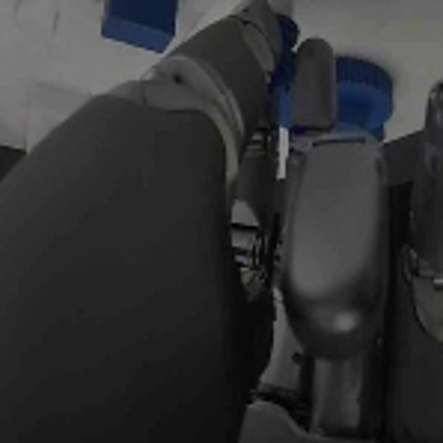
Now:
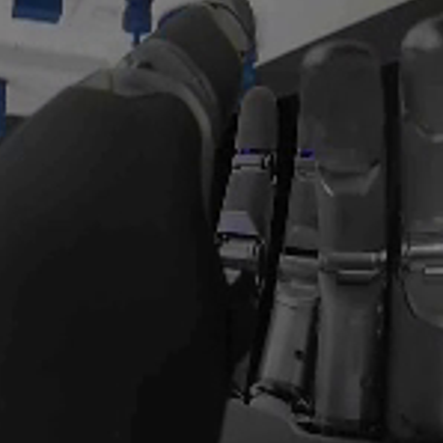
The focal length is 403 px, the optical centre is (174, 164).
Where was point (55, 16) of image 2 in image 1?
[161, 41]
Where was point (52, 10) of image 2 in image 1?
[159, 31]
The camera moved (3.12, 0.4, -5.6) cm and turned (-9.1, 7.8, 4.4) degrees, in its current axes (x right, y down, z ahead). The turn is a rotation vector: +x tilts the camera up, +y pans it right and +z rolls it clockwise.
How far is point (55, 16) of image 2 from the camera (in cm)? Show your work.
Match in image 1: (161, 41)
Lens distortion: too large to triangulate
Depth ~ 17.2 cm
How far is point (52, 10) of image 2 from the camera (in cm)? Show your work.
Match in image 1: (159, 31)
Lens distortion: too large to triangulate
Depth ~ 16.7 cm
